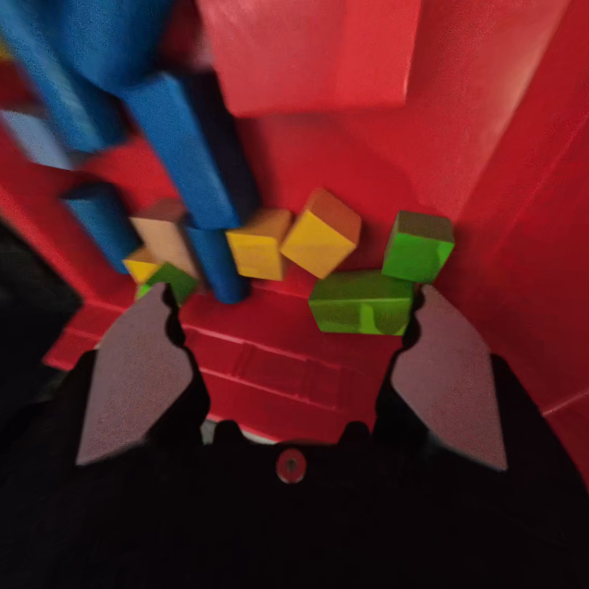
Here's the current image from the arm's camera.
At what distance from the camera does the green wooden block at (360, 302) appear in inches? 5.5 in
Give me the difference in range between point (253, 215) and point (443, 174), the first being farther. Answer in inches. 1.3 in
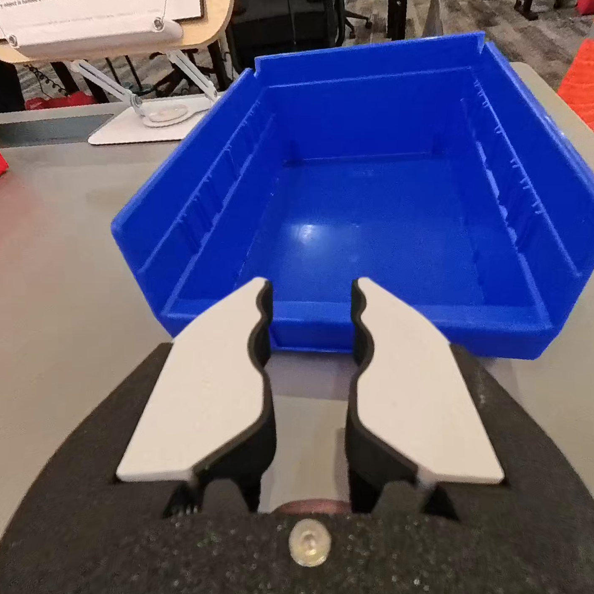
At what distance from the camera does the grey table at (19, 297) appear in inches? 12.3 in
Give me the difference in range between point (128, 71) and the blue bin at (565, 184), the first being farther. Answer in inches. 142.1 in
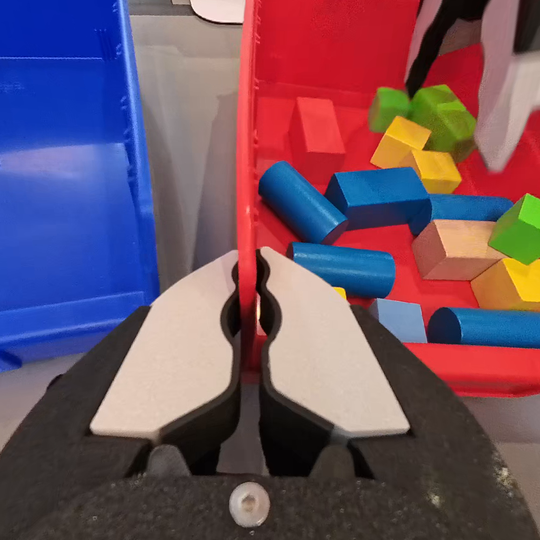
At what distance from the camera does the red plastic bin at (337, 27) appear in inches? 11.0 in
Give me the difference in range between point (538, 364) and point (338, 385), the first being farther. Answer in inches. 3.1 in
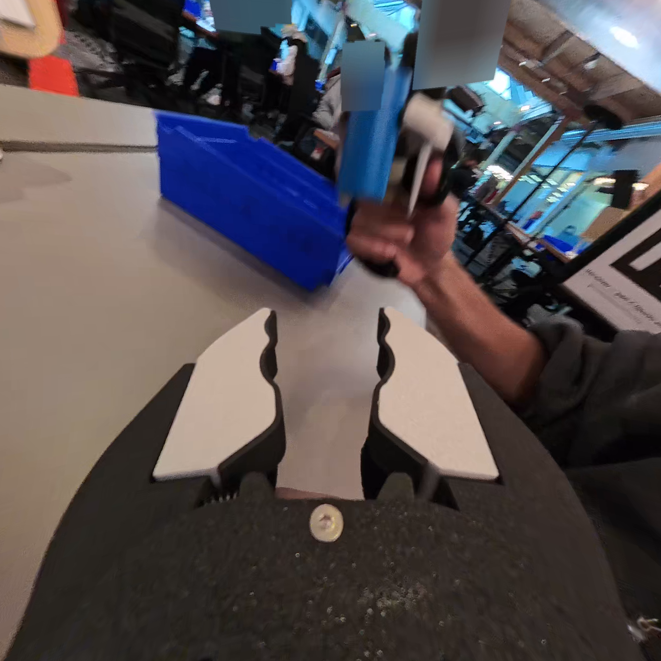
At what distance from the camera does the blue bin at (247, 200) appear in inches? 14.2 in
